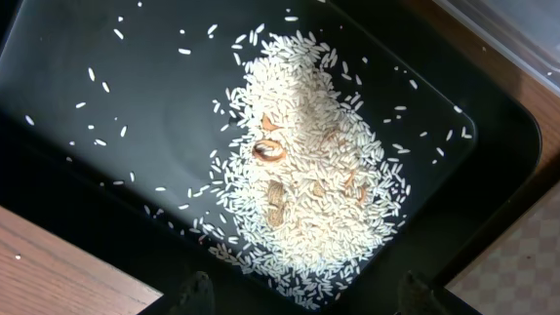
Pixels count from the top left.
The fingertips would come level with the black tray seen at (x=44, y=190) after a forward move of 8.1 cm.
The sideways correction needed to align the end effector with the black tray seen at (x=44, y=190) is 14.3 cm left.
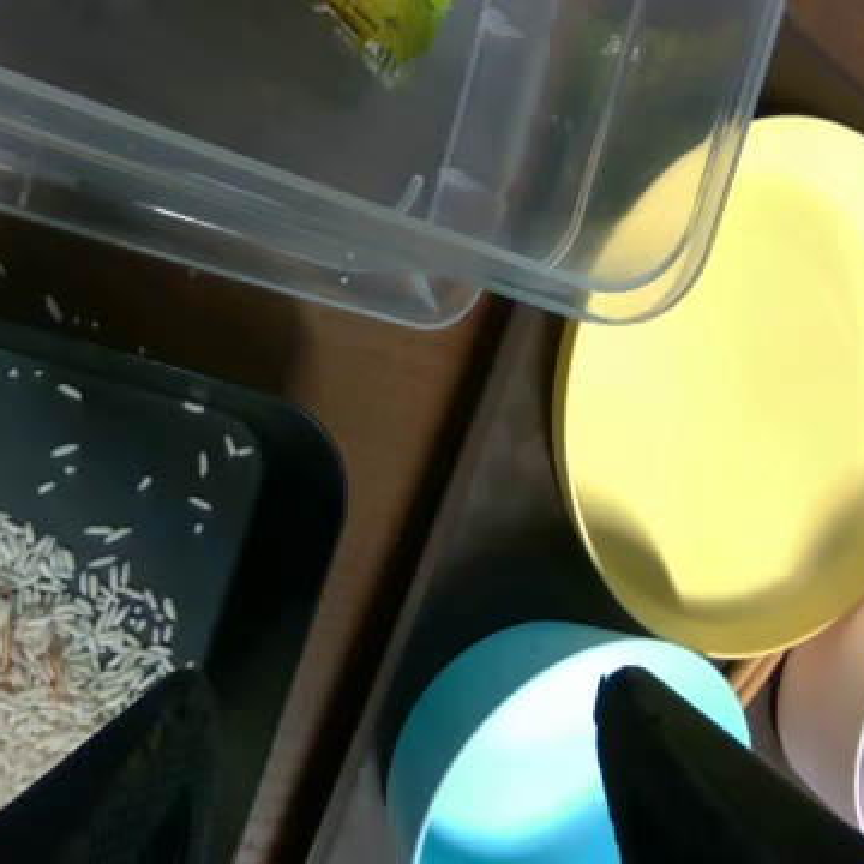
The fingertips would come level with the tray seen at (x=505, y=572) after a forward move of 13.8 cm.
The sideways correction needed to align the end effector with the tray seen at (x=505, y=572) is 3.4 cm right.
